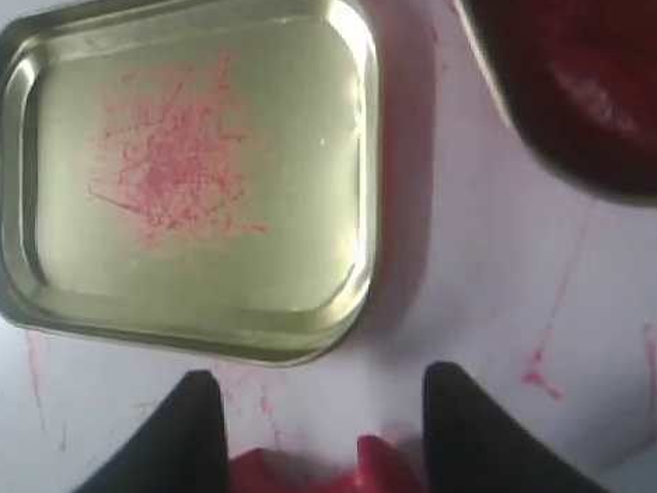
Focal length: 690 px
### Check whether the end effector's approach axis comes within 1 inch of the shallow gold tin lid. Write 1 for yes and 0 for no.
0

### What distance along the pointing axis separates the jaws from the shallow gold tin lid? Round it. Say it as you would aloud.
Three inches

